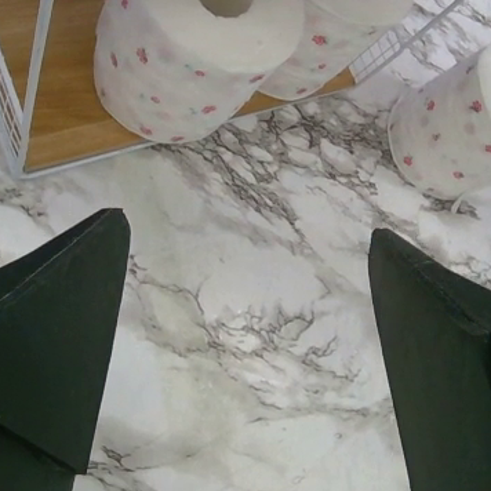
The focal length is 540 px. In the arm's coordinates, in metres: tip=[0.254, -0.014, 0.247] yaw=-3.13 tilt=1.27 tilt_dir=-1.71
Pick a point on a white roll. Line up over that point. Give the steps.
White roll: pixel (200, 17)
Going straight down, the gripper lands at: (92, 321)
Gap right in the image ≈ 0.020 m
Gap up in the image ≈ 0.152 m
Image right, in the arm's axes = (cos(yaw), sin(yaw)) = (cos(-3.13), sin(-3.13)) = (-1.000, -0.012)
Image up, in the arm's axes = (-sin(yaw), cos(yaw)) = (0.012, -1.000)
Move = gap right * image right + gap up * image up = 0.020 * (-1.000, -0.012) + 0.152 * (0.012, -1.000) = (-0.018, -0.152) m
Target = tip + move = (0.254, -0.014) + (-0.018, -0.152) = (0.236, -0.166) m
Length of the move = sqrt((-0.018)^2 + (-0.152)^2) = 0.153 m
Lined up before the move (within 0.02 m)? 0.153 >= 0.02, so no
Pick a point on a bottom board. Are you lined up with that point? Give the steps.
Bottom board: pixel (72, 127)
Going straight down, the gripper lands at: (92, 321)
Gap right in the image ≈ -0.030 m
Gap up in the image ≈ 0.124 m
Image right, in the arm's axes = (cos(yaw), sin(yaw)) = (cos(-3.13), sin(-3.13)) = (-1.000, -0.012)
Image up, in the arm's axes = (-sin(yaw), cos(yaw)) = (0.012, -1.000)
Move = gap right * image right + gap up * image up = -0.030 * (-1.000, -0.012) + 0.124 * (0.012, -1.000) = (0.031, -0.124) m
Target = tip + move = (0.254, -0.014) + (0.031, -0.124) = (0.285, -0.138) m
Length of the move = sqrt(0.031^2 + (-0.124)^2) = 0.128 m
Lined up (within 0.02 m)? 0.128 >= 0.02, so no
